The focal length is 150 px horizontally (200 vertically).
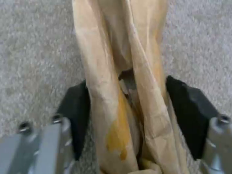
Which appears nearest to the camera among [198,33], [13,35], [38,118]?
[38,118]

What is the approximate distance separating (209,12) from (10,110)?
0.257 meters

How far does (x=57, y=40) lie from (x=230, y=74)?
206mm

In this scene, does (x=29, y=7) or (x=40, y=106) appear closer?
(x=40, y=106)

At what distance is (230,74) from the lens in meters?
0.182

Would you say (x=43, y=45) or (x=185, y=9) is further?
(x=185, y=9)

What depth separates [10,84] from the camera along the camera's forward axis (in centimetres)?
13.8

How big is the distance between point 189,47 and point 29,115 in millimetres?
185

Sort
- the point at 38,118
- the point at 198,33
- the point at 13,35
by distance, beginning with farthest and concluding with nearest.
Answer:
the point at 198,33
the point at 13,35
the point at 38,118

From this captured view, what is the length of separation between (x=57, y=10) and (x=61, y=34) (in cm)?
2.5

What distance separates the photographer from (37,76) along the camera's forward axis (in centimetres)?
14.4

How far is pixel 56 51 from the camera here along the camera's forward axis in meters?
0.155

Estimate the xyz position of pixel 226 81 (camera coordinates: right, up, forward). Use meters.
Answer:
(0.133, 0.005, 0.177)

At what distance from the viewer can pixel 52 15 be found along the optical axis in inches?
6.58

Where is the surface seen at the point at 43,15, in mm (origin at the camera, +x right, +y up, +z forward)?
(-80, 60, 166)

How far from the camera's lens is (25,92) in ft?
0.451

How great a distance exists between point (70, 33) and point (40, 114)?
7.1 cm

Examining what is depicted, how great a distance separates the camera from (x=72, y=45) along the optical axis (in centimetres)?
15.9

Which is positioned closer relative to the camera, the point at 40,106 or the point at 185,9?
the point at 40,106

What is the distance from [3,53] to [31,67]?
2.9cm

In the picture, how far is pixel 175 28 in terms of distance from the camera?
192mm

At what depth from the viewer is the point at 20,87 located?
0.138m

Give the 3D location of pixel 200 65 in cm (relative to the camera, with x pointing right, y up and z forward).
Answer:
(10.3, 1.9, 17.9)
